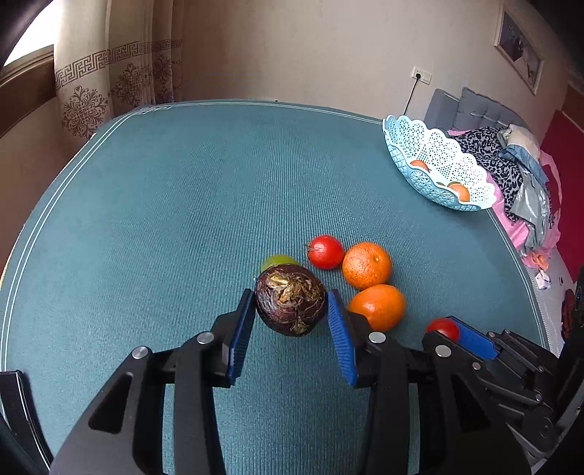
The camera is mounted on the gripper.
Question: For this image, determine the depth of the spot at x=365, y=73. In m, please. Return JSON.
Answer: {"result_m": 1.095}

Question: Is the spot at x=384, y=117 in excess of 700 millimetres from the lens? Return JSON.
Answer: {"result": true}

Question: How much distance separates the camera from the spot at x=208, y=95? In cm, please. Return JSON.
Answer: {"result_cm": 111.1}

